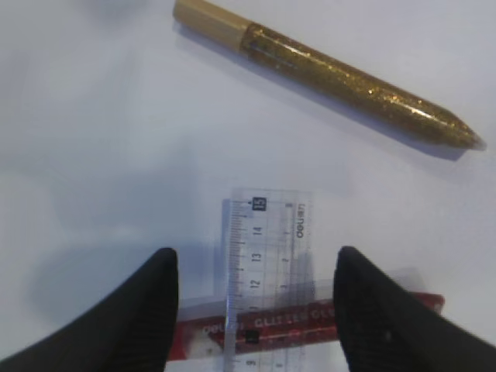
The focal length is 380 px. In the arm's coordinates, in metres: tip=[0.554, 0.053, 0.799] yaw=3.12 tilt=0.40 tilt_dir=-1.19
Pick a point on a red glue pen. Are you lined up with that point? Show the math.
Red glue pen: at (310, 324)
Spot straight below the gripper: (264, 258)
Offset right in the image ≈ 0.017 m
Offset up in the image ≈ -0.027 m
Image right, in the arm's axes = (cos(yaw), sin(yaw)) = (cos(3.12), sin(3.12)) = (-1.000, 0.022)
Image up, in the arm's axes = (-sin(yaw), cos(yaw)) = (-0.022, -1.000)
Move = offset right · image right + offset up · image up = 0.017 · (-1.000, 0.022) + (-0.027) · (-0.022, -1.000) = (-0.016, 0.027) m
Goal = tip + move = (0.554, 0.053) + (-0.016, 0.027) = (0.538, 0.080) m
Distance to move = √((-0.016)² + 0.027²) = 0.031 m
Lined up (within 0.02 m)? 0.031 ≥ 0.02, so no
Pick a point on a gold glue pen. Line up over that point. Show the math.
Gold glue pen: at (333, 73)
Spot straight below the gripper: (264, 258)
Offset right in the image ≈ 0.025 m
Offset up in the image ≈ 0.071 m
Image right, in the arm's axes = (cos(yaw), sin(yaw)) = (cos(3.12), sin(3.12)) = (-1.000, 0.022)
Image up, in the arm's axes = (-sin(yaw), cos(yaw)) = (-0.022, -1.000)
Move = offset right · image right + offset up · image up = 0.025 · (-1.000, 0.022) + 0.071 · (-0.022, -1.000) = (-0.027, -0.070) m
Goal = tip + move = (0.554, 0.053) + (-0.027, -0.070) = (0.527, -0.017) m
Distance to move = √((-0.027)² + (-0.070)²) = 0.075 m
Lined up before moving (within 0.02 m)? 0.075 ≥ 0.02, so no
